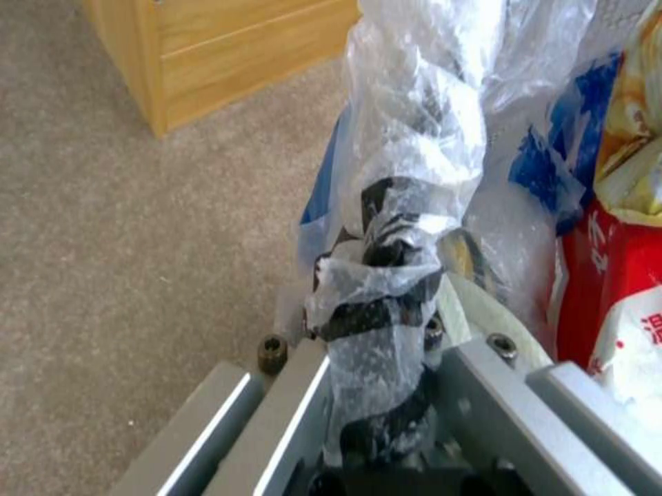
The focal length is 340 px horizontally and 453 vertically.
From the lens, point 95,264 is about 351 mm away.
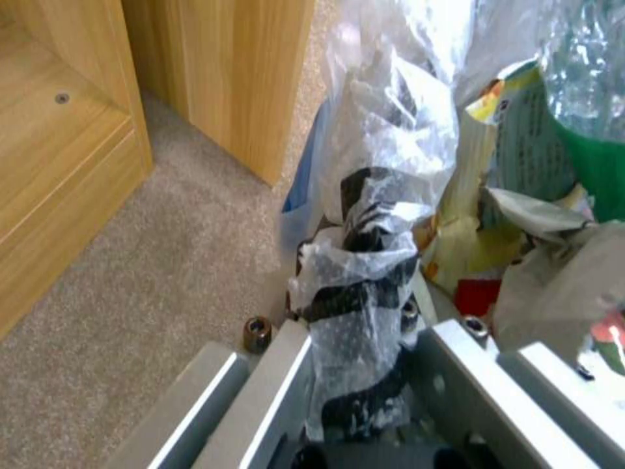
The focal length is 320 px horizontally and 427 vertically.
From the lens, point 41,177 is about 330 mm away.
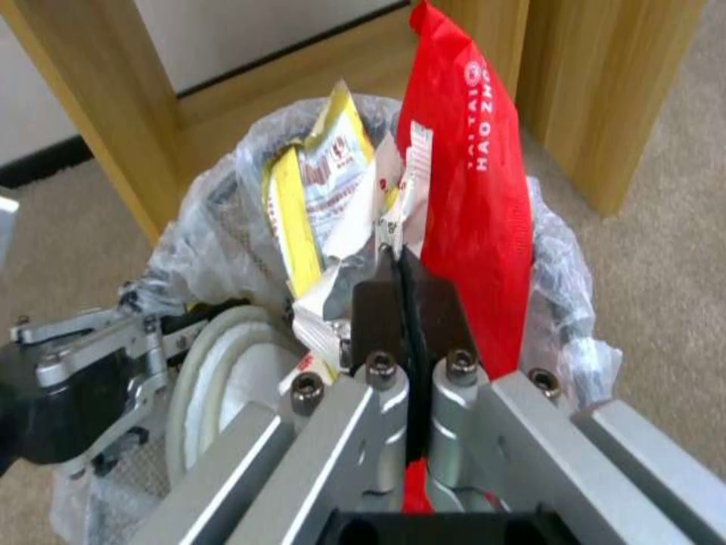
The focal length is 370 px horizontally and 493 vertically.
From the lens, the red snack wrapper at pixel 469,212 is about 146 mm away.
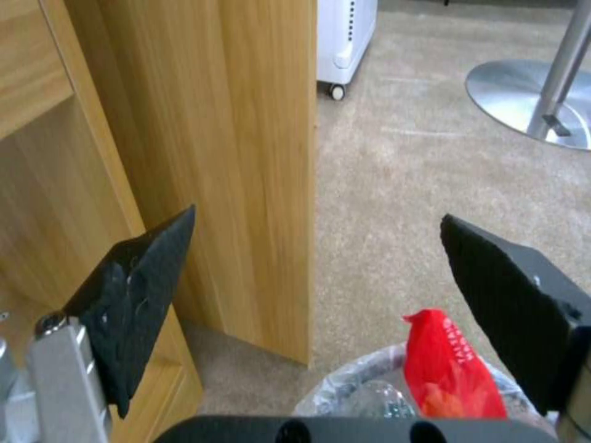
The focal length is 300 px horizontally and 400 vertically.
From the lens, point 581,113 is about 1002 mm away.
